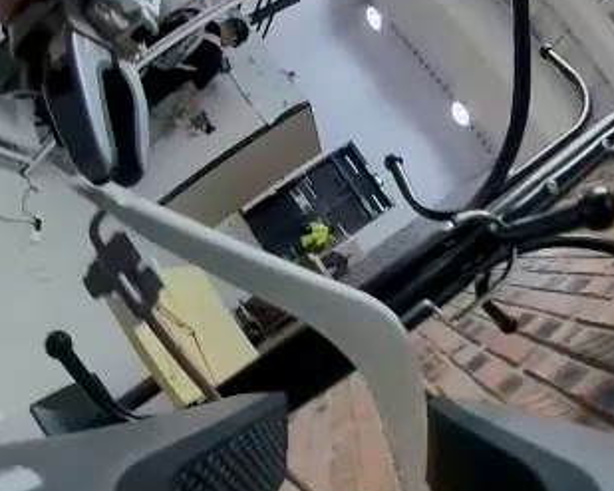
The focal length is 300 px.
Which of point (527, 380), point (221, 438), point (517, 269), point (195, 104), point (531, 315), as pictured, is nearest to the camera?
point (221, 438)

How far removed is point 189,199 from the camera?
9.086 feet

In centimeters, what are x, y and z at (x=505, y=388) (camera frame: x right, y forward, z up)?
(29.0, 36.3, -21.5)

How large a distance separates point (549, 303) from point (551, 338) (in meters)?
0.12

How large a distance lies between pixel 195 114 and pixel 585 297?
2.93m

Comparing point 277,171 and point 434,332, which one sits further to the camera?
point 277,171

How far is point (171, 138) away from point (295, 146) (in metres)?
1.17

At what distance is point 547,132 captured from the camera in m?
1.24

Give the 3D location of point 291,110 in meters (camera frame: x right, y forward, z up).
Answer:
(-0.157, 2.538, 1.182)

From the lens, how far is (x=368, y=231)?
4.97 meters

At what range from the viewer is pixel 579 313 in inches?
14.49

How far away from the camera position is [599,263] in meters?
0.42

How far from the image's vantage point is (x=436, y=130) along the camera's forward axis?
4.67 m

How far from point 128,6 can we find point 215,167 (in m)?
2.54

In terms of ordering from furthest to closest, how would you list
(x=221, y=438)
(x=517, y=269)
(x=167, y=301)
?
(x=167, y=301) > (x=517, y=269) > (x=221, y=438)

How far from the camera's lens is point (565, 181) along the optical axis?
208 millimetres

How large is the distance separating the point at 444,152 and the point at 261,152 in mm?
3417

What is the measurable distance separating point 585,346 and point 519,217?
0.939ft

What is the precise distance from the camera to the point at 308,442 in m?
0.63

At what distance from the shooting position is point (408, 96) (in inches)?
183.95

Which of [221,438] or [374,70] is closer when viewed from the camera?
[221,438]

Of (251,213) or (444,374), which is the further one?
(251,213)

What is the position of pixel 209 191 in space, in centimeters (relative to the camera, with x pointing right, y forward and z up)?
(-93.3, 284.8, 50.9)
